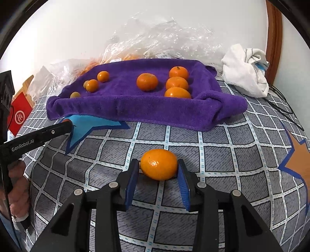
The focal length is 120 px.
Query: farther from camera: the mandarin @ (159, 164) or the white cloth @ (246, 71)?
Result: the white cloth
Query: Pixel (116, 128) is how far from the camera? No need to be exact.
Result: 17 cm
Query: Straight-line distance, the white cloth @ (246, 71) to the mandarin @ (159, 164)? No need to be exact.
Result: 26 cm
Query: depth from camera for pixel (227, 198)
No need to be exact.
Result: 6 cm
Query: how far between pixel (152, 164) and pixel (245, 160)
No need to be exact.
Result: 11 cm
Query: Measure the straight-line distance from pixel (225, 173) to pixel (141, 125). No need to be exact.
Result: 13 cm
